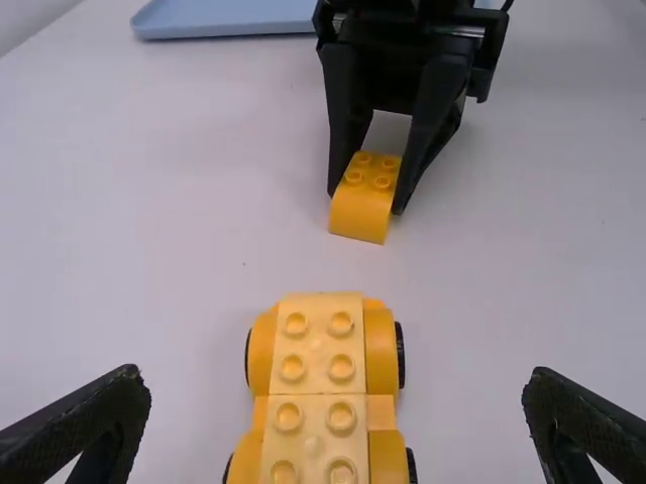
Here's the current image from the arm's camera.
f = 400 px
Which of the two, the surface at (489,63) or the car at (317,349), is further from the camera? -> The surface at (489,63).
Estimate the camera's range to the surface at (93,138). -> 31.0 centimetres.
What's the distance from my viewpoint to the surface at (142,58)? -> 40.0 centimetres.
the camera and the surface at (370,309) less than 20 centimetres apart? -> Yes.
Find the distance between the surface at (466,428) and the camera. -> 15.4 centimetres.
